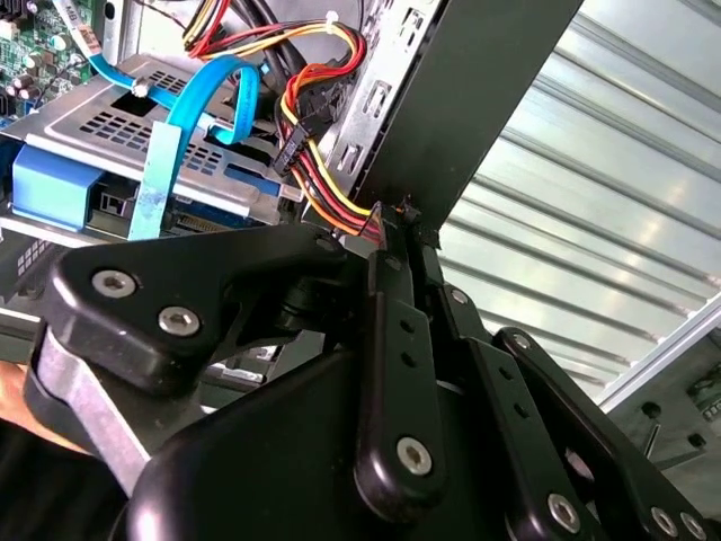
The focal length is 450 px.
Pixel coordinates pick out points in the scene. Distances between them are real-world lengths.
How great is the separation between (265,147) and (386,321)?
191 millimetres

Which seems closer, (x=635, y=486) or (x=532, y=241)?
(x=635, y=486)

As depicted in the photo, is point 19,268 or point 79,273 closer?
point 79,273

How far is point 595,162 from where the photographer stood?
0.35 metres

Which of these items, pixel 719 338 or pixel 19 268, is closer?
pixel 19 268

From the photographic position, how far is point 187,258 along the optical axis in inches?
3.27

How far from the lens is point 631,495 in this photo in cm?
8.1

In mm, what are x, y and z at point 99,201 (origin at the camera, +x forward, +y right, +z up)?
(182, -107, 28)

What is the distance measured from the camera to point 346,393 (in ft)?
0.26

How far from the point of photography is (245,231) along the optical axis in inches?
3.94

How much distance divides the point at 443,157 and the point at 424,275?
48 millimetres

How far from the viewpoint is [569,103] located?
321 millimetres

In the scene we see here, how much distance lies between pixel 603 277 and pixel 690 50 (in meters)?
0.20

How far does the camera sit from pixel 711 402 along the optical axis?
6.259 feet

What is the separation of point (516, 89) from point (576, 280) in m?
0.33

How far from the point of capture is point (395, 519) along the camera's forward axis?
6.0 centimetres

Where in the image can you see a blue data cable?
(198, 103)

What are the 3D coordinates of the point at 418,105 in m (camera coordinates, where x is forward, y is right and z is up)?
(0.143, 0.019, 0.052)
